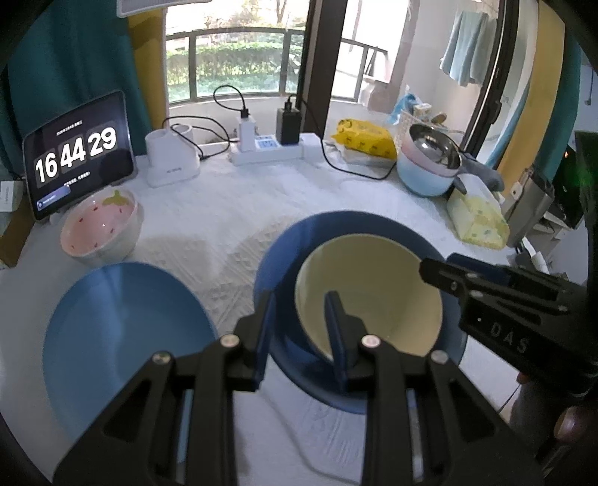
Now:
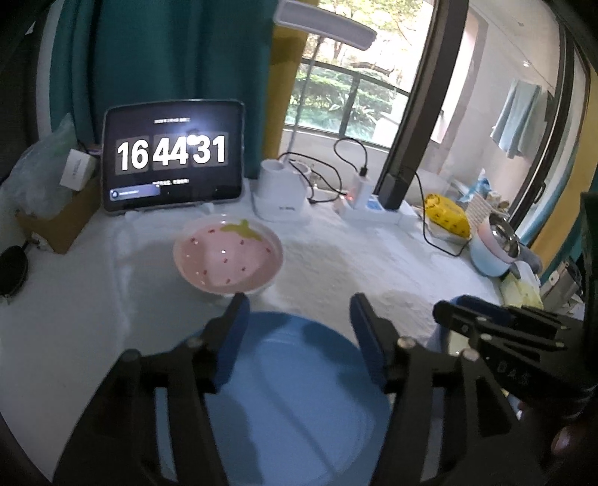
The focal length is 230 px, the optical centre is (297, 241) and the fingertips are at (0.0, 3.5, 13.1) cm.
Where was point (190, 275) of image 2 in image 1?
[74, 249]
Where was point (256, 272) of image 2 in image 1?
[121, 231]
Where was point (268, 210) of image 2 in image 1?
[156, 176]
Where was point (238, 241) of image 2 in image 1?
[117, 211]
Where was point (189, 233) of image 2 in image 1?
[77, 216]
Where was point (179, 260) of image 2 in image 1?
[66, 239]
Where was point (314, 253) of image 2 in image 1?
[193, 204]
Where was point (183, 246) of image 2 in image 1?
[73, 227]
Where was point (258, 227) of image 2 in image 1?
[125, 193]
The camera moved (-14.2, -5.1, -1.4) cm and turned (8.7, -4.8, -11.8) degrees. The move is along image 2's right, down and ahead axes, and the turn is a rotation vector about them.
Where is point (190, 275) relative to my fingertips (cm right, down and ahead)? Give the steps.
Same point in image 1: (74, 249)
Lens distortion: too large to triangulate
Depth ≈ 21.9 cm
Right of the camera ≈ -11.1 cm
Down from the camera ≈ 3.6 cm
Offset = (right, down, depth) - fingertips = (-11.1, 3.6, 21.9) - (0.0, 3.5, 13.1) = (-11.1, 0.1, 8.8) cm
Is that point where the fingertips would close? no
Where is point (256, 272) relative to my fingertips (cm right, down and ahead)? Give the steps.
Same point in image 1: (121, 231)
Lens distortion: too large to triangulate
Depth ≈ 26.7 cm
Right of the camera = (x - centre x) · depth / focal length = (256 - 297) · 26.7 / 230 = -4.8 cm
Down from the camera = (y - centre y) · depth / focal length = (272 - 241) · 26.7 / 230 = 3.6 cm
Offset = (right, down, depth) - fingertips = (-4.8, 3.6, 26.7) - (0.0, 3.5, 13.1) = (-4.8, 0.1, 13.6) cm
Is that point where the fingertips would close? no
